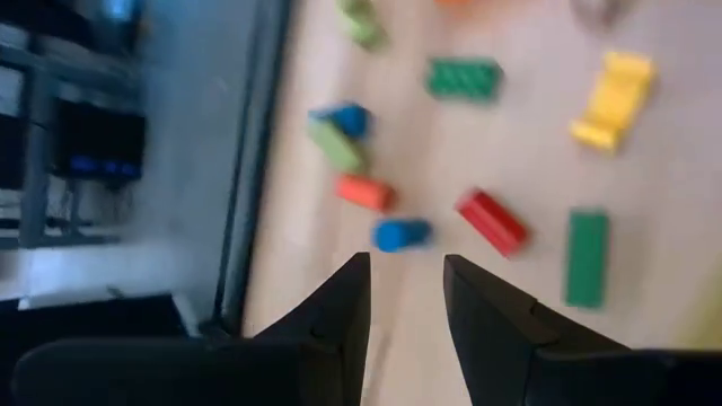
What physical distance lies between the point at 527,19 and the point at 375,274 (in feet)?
0.932

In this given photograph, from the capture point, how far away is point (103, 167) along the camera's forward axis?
2448 mm

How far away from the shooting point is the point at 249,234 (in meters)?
0.515

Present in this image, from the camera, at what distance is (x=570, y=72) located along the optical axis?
0.976 feet

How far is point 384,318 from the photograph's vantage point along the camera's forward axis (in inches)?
15.39

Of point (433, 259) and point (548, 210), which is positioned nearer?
point (548, 210)

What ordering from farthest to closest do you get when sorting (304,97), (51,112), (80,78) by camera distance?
(80,78)
(51,112)
(304,97)

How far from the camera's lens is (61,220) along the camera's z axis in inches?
100.23

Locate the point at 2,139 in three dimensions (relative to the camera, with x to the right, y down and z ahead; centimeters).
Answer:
(-211.9, -39.8, 212.3)

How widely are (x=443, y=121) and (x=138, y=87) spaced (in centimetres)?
288.0

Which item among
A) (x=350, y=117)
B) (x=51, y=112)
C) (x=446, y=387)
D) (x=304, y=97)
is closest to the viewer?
(x=446, y=387)

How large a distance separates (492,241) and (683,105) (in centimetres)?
16.3

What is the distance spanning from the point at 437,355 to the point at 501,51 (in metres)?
0.293

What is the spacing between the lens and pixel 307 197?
46.1 centimetres

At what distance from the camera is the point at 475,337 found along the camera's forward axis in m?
0.080

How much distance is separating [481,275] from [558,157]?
257 millimetres

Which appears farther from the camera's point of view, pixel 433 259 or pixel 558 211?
pixel 433 259

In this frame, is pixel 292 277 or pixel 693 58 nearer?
pixel 693 58

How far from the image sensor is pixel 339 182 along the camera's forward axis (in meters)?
0.396

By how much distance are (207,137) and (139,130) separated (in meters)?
0.887

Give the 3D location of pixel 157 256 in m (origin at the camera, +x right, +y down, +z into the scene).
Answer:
(-1.348, 0.322, 2.363)

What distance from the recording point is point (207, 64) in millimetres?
2081

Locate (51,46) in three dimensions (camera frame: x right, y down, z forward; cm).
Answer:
(-209.7, -107.5, 242.3)
